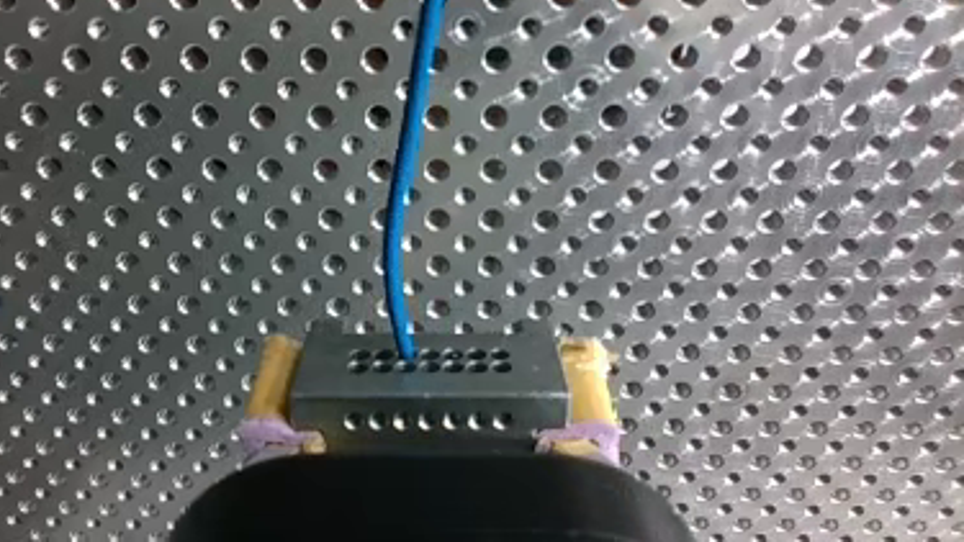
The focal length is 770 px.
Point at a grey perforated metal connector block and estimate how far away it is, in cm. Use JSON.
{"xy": [466, 399], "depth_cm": 10.9}
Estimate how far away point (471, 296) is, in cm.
30.1
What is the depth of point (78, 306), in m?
0.310
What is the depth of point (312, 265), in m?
0.296
